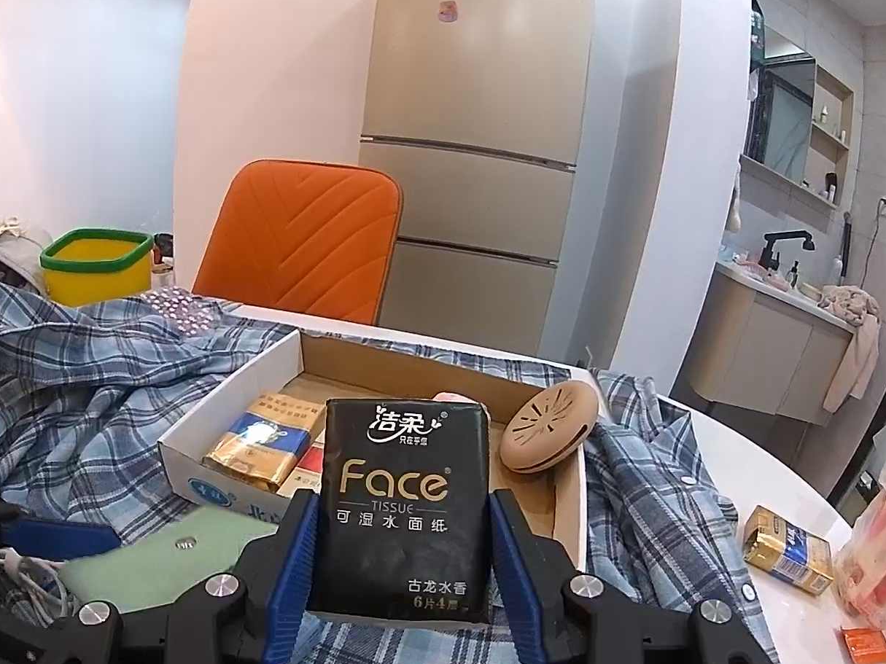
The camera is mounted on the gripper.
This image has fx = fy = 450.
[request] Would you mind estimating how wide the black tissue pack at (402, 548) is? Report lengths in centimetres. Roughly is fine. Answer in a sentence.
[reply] Edge to edge, the black tissue pack at (402, 548) spans 4 centimetres.
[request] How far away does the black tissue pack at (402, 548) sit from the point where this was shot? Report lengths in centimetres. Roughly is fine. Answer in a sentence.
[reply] From the viewpoint of this photo, the black tissue pack at (402, 548) is 11 centimetres away.
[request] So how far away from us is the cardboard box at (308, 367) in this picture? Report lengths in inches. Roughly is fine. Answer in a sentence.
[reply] The range from the camera to the cardboard box at (308, 367) is 16 inches.
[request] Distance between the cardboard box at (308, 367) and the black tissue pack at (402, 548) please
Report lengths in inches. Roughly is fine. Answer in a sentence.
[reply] The straight-line distance between the cardboard box at (308, 367) and the black tissue pack at (402, 548) is 12 inches.
